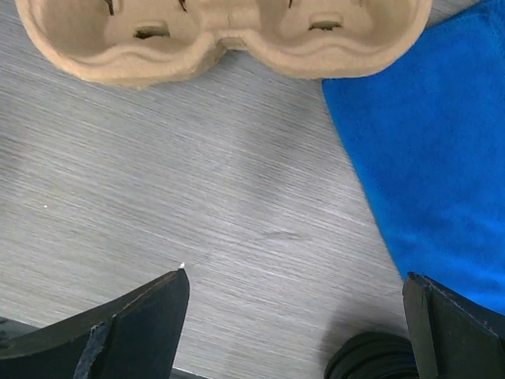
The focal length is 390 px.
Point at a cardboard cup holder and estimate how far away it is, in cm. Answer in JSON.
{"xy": [296, 33], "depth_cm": 23.3}
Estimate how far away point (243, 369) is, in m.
0.34
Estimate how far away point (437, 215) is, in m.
0.29
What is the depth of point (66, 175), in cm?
28.3
